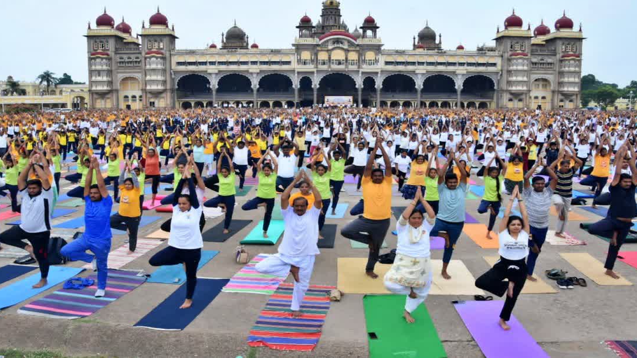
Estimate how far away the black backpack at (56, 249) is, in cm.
651.6
